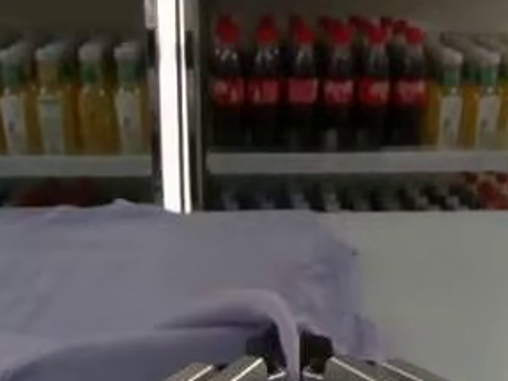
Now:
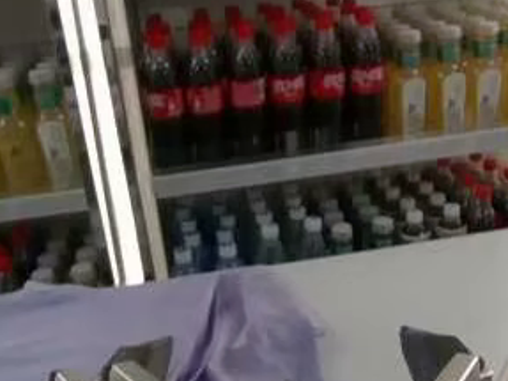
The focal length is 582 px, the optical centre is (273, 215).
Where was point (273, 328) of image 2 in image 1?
[314, 250]
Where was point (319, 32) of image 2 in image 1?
[371, 45]
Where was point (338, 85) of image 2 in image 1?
[383, 94]
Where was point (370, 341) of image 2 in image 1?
[390, 266]
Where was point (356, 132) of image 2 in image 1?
[395, 137]
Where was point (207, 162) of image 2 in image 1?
[258, 147]
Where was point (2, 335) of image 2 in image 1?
[101, 231]
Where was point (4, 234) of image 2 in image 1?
[74, 187]
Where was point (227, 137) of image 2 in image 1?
[279, 127]
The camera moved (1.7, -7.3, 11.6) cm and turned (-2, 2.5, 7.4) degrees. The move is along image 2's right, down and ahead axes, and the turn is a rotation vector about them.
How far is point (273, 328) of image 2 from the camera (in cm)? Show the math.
In image 1: (314, 250)
Lens distortion: small
Corrected for the turn = (314, 250) rotated by (2, -2.5, -7.4) degrees = (291, 226)
Shift in y = 226 − 328 = -102 px
Pixels from centre = 226 − 215 = 11 px
Depth = (focal length × move down − pixels from centre × move ahead) ÷ shift = (582 × (-7.3) − 11 × 11.6) ÷ (-102) = (-4248.6 − 127.6) ÷ (-102) = -4376.2 ÷ (-102) = 42.9 cm
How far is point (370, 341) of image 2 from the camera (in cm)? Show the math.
In image 1: (390, 266)
Lens distortion: small
Corrected for the turn = (390, 266) rotated by (2, -2.5, -7.4) degrees = (368, 232)
Shift in y = 232 − 341 = -109 px
Pixels from centre = 232 − 215 = 17 px
Depth = (focal length × move down − pixels from centre × move ahead) ÷ shift = (582 × (-7.3) − 17 × 11.6) ÷ (-109) = (-4248.6 − 197.2) ÷ (-109) = -4445.8 ÷ (-109) = 40.8 cm
